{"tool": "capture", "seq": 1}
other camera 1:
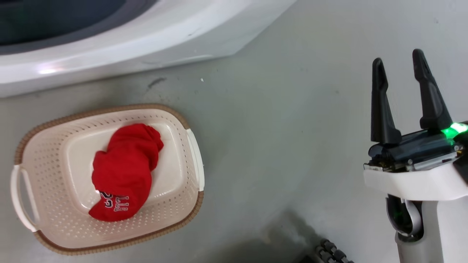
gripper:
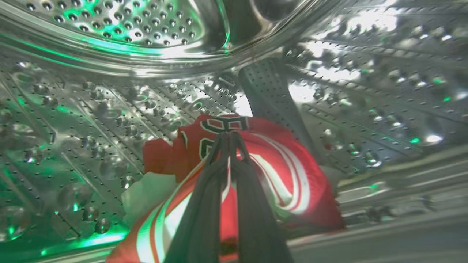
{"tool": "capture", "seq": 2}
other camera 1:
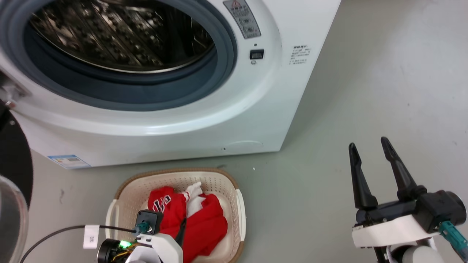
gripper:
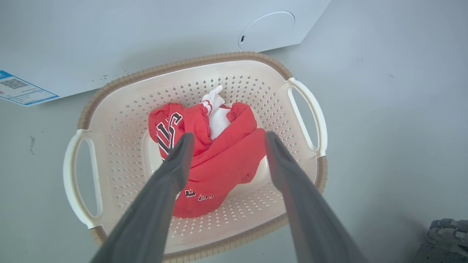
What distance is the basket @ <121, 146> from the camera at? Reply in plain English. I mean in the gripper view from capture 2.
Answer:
The range from the camera to the basket @ <121, 146> is 298 mm.
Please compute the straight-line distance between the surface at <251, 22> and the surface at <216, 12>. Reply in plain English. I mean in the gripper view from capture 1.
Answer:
The vector from the surface at <251, 22> to the surface at <216, 12> has a length of 56 mm.
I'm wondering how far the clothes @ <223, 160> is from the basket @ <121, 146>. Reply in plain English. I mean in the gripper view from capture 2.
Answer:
The direct distance between the basket @ <121, 146> and the clothes @ <223, 160> works out to 171 mm.
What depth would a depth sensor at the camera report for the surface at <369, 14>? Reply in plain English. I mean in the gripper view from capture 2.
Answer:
The camera depth at the surface at <369, 14> is 511 mm.
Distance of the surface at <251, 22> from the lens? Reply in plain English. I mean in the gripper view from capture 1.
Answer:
The camera depth at the surface at <251, 22> is 276 mm.
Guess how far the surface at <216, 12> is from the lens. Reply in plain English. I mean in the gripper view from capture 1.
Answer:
As far as I can tell, the surface at <216, 12> is 261 mm from the camera.
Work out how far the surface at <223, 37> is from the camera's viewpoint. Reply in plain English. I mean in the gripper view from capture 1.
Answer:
Measured from the camera, the surface at <223, 37> is 292 mm away.
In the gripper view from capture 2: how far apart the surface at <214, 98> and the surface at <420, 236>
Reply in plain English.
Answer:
The estimated distance from the surface at <420, 236> to the surface at <214, 98> is 534 mm.
